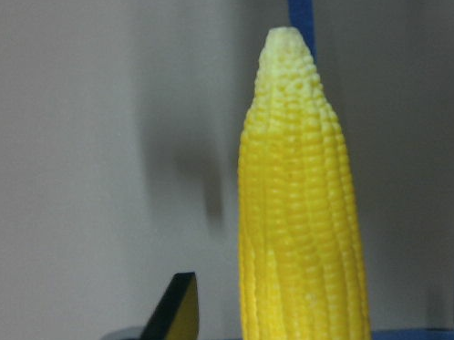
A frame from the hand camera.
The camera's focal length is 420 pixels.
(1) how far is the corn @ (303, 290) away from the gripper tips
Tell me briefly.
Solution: 0.031 m away.
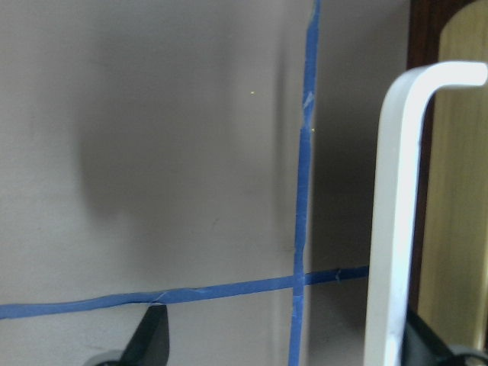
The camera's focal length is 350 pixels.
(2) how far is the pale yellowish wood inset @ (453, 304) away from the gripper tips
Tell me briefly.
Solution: 0.082 m away.
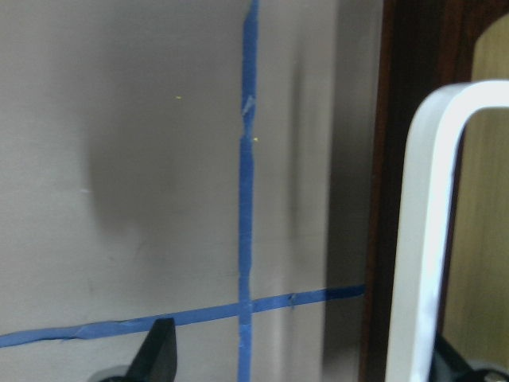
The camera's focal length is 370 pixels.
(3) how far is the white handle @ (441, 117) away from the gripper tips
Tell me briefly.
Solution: 0.108 m away.
